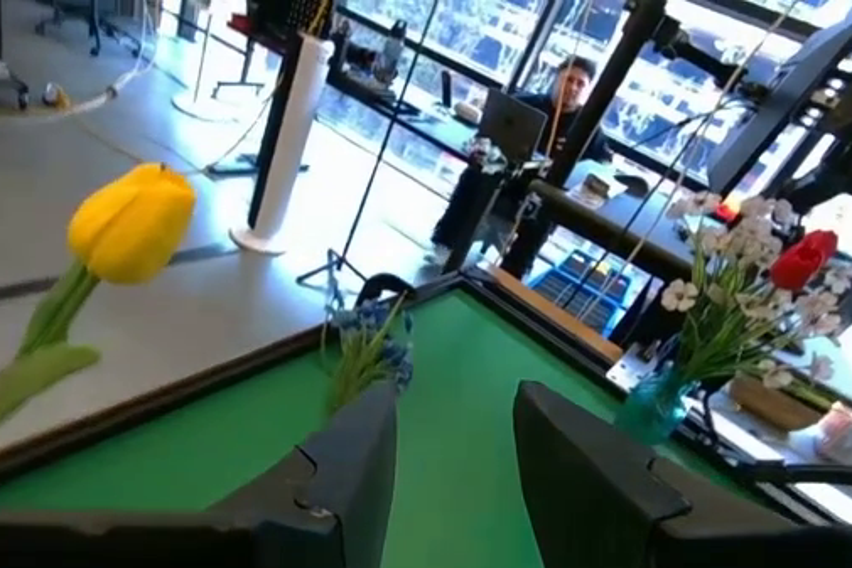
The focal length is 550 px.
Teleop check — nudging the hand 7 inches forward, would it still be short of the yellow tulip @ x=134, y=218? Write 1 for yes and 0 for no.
0

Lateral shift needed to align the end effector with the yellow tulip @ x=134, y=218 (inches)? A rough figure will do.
4 inches left

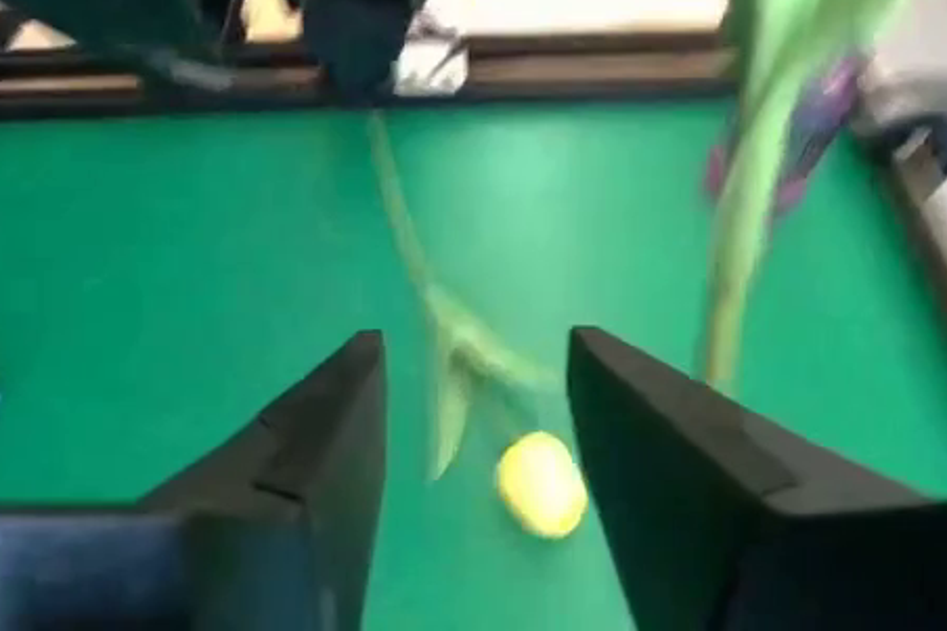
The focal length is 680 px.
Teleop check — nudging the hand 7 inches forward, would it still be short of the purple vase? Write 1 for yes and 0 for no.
1

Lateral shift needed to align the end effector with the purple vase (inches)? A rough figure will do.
9 inches right

